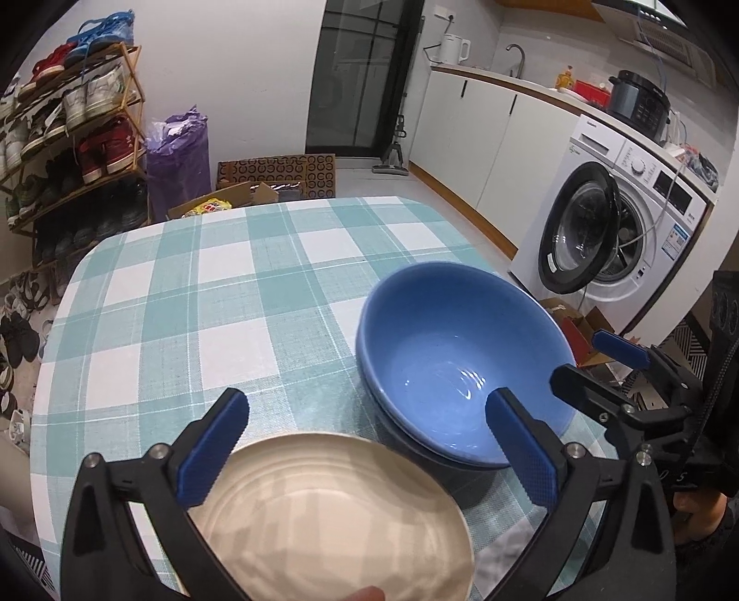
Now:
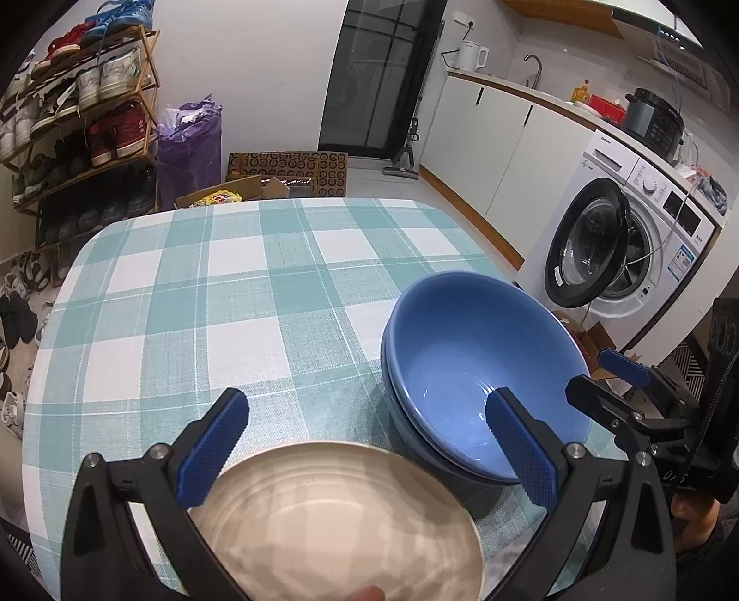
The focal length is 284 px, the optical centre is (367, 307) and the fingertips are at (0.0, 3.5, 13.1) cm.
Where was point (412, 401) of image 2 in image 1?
[387, 395]
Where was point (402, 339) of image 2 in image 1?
[375, 332]
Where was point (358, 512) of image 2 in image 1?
[345, 501]
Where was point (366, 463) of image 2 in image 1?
[351, 453]
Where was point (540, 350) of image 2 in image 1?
[524, 339]
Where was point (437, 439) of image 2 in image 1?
[417, 432]
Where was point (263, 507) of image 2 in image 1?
[254, 499]
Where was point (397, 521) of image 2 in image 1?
[384, 510]
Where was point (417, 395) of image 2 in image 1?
[396, 389]
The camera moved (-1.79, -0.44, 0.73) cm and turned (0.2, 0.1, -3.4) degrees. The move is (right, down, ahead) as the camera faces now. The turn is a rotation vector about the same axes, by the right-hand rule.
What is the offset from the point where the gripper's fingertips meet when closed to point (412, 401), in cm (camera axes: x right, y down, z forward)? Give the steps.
Match in image 1: (387, 395)
Lens distortion: too large to triangulate
Depth ≈ 13.6 cm
Right of the camera ≈ 2.3 cm
Down from the camera ≈ 4.7 cm
From the fingertips = (right, down, depth) − fingertips = (2.3, 4.7, 13.6) − (0.0, 3.5, 13.1) = (2.3, 1.2, 0.5) cm
Would closing now pinch that exact spot? maybe
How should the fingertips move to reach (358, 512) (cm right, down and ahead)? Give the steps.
Match in image 1: (345, 501)
Lens distortion: too large to triangulate
Depth ≈ 16.6 cm
Right of the camera ≈ -0.7 cm
Down from the camera ≈ 14.7 cm
From the fingertips = (right, down, depth) − fingertips = (-0.7, 14.7, 16.6) − (0.0, 3.5, 13.1) = (-0.7, 11.2, 3.5) cm
Would closing now pinch that exact spot? no
